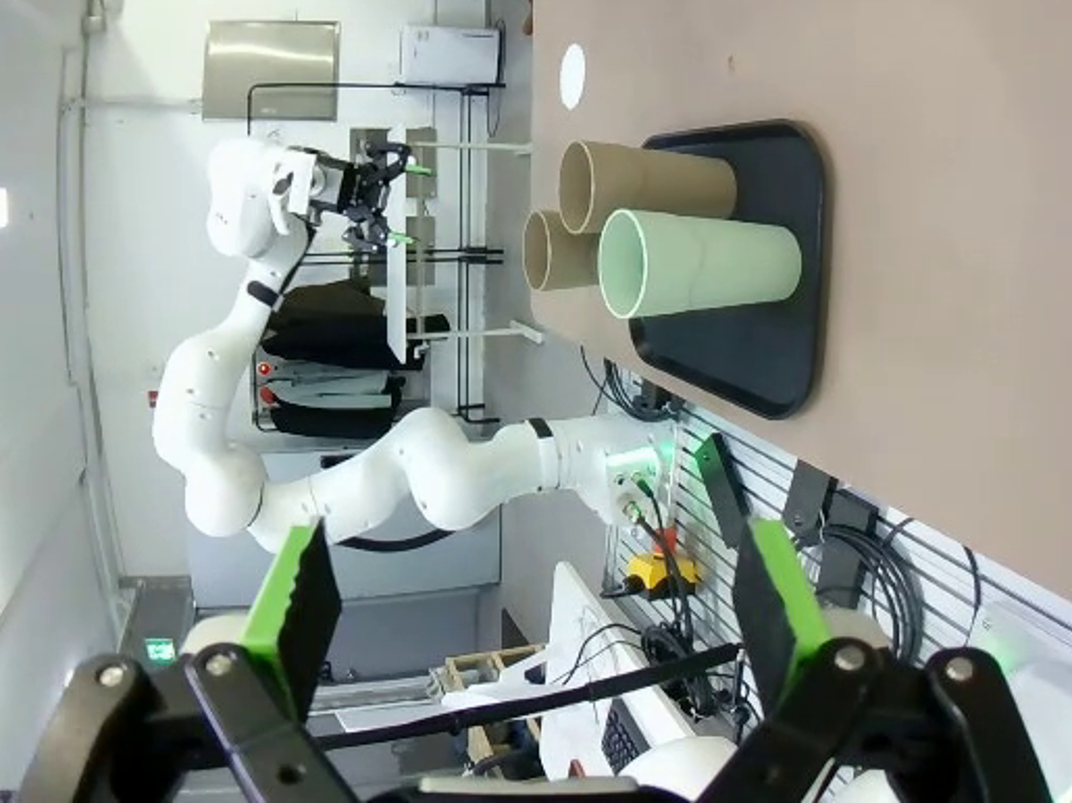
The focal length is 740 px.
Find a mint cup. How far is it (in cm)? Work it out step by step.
Location: (667, 263)
Opposite edges: (699, 219), (699, 308)
Apparent size = 308 - 219 = 89 px
Real size ≈ 7.2 cm
Distance from the camera = focal length · real size / apparent size = 740 · 7.2 / 89 = 59.9 cm
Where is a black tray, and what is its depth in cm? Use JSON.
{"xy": [754, 354], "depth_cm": 67.2}
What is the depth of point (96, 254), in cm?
409.0
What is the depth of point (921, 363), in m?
0.473
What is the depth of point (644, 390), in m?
1.131
